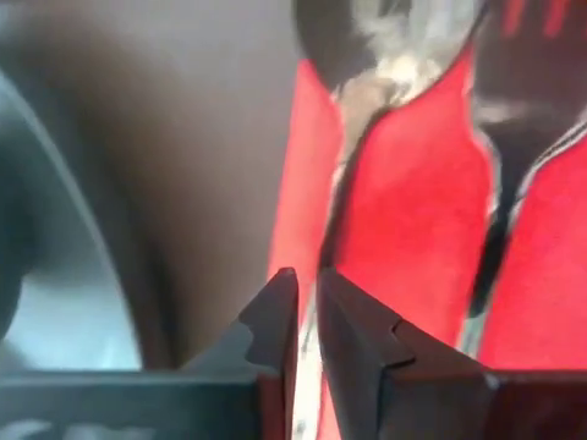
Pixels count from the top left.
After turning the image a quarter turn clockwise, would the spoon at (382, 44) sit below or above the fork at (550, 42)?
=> Above
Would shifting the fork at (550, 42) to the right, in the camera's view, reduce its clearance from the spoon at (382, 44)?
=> No
